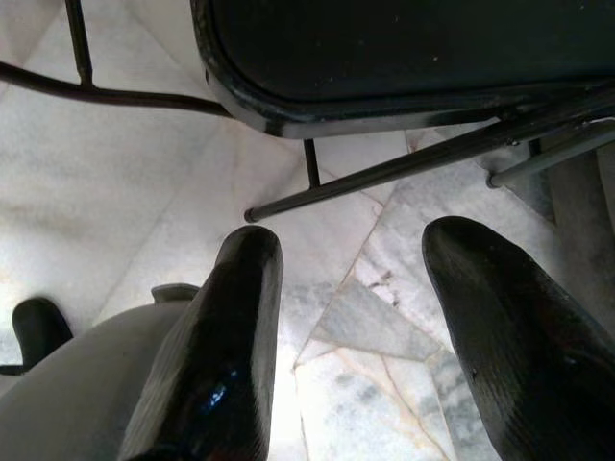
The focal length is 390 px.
farther target (the point at x=295, y=257, the point at x=483, y=255):
point at x=295, y=257
the point at x=6, y=250 camera range (cm):
61
depth to the point at x=446, y=114 (cm):
28
depth of the point at x=431, y=447 (cm):
66
camera-to-point at x=352, y=405 distance (cm):
64
est. distance the point at x=446, y=114 to the point at x=6, y=250 (cm):
68
the point at x=350, y=388 camera depth (cm):
64
